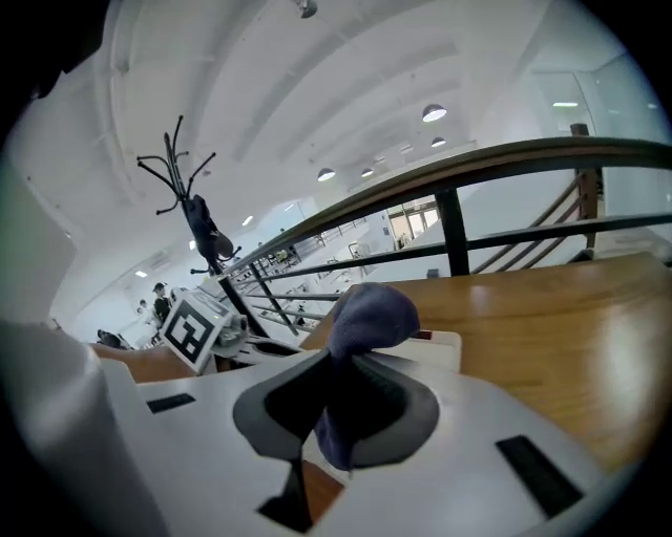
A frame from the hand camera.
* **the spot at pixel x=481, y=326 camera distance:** 21.6 cm
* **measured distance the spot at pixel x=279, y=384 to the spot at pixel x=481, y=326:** 32.3 cm
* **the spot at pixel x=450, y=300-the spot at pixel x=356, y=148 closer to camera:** the spot at pixel x=450, y=300
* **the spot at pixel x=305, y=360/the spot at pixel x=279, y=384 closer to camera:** the spot at pixel x=279, y=384
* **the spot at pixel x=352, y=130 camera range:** 446.2 cm
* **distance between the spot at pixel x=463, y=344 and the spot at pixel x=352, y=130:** 663.9 cm
